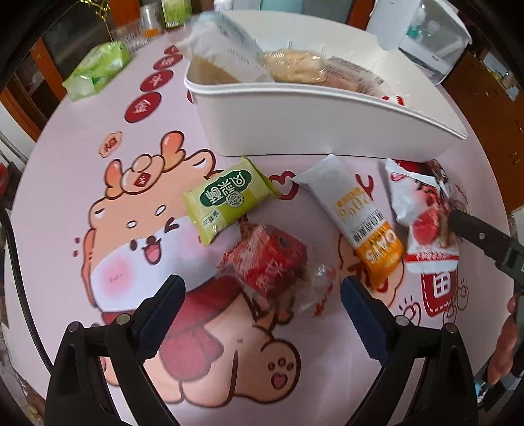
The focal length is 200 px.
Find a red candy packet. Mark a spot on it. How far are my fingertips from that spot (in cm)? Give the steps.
Where the fingertips would meet: at (259, 274), depth ≈ 13.1 cm
Red candy packet: at (269, 262), depth ≈ 12.7 cm
Ahead = object depth − fingertip depth = 12.7 − 13.1 = -0.4 cm
Right of the fingertips ≈ 0.6 cm
Down from the fingertips ≈ -0.9 cm
Straight-line distance = √(ahead² + right² + down²) = √((-0.4)² + 0.6² + (-0.9)²) = 1.2 cm
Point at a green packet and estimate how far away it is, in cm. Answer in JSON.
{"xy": [226, 200], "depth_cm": 15.3}
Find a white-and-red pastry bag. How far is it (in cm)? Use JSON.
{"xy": [422, 223], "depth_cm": 13.3}
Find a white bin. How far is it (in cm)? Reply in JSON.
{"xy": [294, 121], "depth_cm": 13.7}
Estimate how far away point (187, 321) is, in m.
0.139
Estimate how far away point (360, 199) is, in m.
0.158
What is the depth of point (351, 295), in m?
0.096
